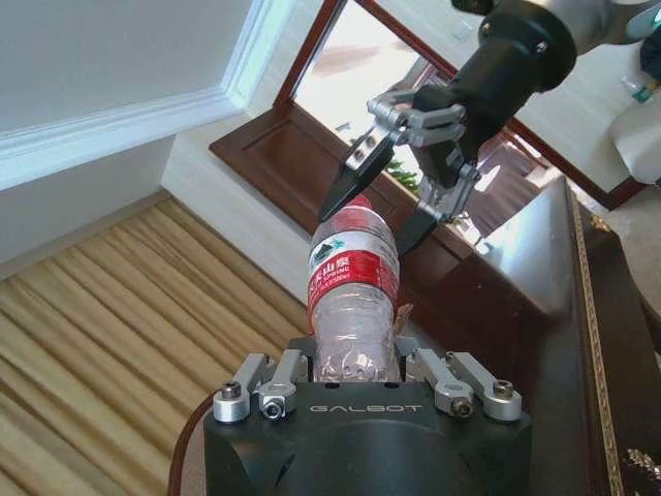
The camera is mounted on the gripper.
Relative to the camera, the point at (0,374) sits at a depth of 1.92 m.
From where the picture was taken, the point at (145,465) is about 1.91 m away.
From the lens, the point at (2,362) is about 1.95 m away.
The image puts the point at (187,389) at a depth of 2.27 m.
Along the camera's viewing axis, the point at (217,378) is 2.41 m out.
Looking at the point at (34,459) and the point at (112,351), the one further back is the point at (112,351).
